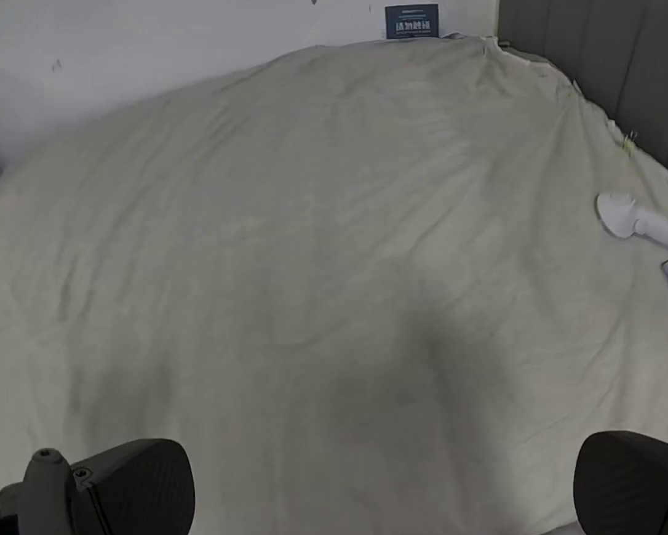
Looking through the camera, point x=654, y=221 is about 30.7 cm away.
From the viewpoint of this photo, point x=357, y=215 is 43.7 cm away.
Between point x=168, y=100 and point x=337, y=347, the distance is 97.5 cm.
